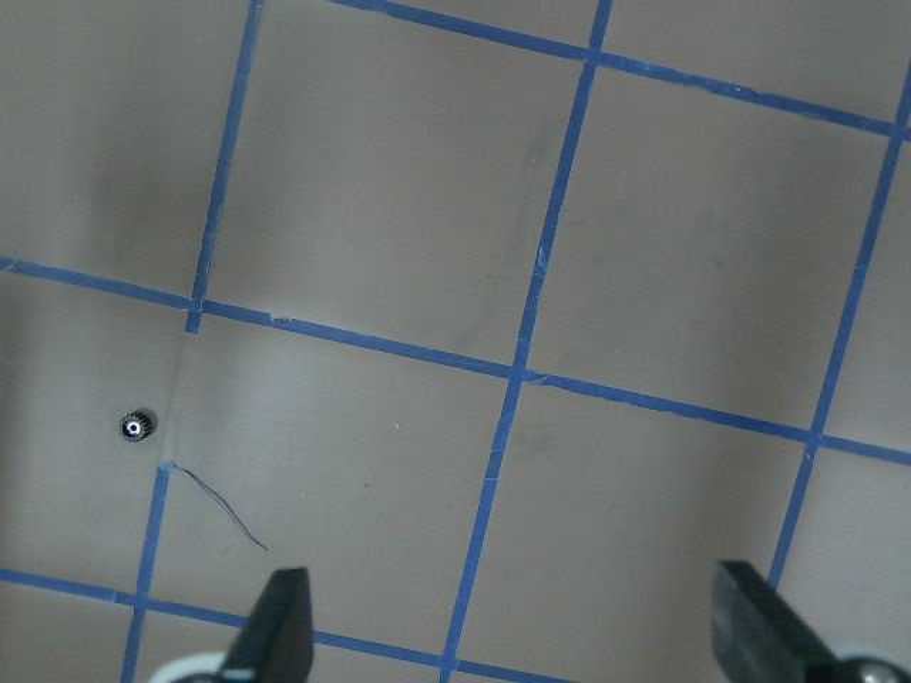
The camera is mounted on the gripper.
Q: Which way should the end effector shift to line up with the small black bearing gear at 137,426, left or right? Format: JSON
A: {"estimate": "left"}
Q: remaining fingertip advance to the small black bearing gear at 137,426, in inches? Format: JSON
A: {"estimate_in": 13}
